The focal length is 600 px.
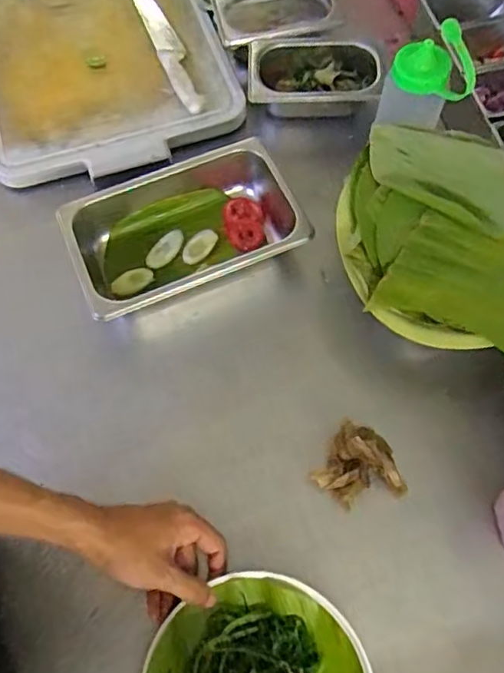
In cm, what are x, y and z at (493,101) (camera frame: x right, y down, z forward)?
(29.6, -28.9, 73.4)

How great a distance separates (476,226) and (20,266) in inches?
21.10

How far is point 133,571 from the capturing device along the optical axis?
1.715 ft

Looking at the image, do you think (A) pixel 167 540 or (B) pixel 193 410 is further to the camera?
(B) pixel 193 410

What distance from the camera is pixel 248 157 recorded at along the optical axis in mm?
714

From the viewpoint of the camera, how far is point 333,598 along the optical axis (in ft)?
1.903

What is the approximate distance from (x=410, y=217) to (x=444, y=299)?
0.092m

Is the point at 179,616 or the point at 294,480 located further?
the point at 294,480

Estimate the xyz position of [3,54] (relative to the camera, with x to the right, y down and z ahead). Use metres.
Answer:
(-0.354, -0.400, 0.811)

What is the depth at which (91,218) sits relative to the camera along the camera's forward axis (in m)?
0.686

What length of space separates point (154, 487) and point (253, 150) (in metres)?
0.400

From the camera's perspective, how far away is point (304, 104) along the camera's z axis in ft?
2.474

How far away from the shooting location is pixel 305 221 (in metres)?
0.668

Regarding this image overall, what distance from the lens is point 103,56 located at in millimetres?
804

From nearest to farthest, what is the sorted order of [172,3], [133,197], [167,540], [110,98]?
[167,540] < [133,197] < [110,98] < [172,3]

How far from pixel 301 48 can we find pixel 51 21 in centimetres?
37.1

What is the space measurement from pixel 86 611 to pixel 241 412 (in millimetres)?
240

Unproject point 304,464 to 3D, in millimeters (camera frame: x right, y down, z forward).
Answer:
(52, 128, 629)

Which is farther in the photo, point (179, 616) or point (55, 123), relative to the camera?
point (55, 123)

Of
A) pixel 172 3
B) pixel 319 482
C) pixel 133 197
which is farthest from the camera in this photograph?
pixel 172 3

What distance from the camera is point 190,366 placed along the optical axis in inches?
26.90

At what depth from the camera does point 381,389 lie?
0.660m

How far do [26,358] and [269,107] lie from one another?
438mm
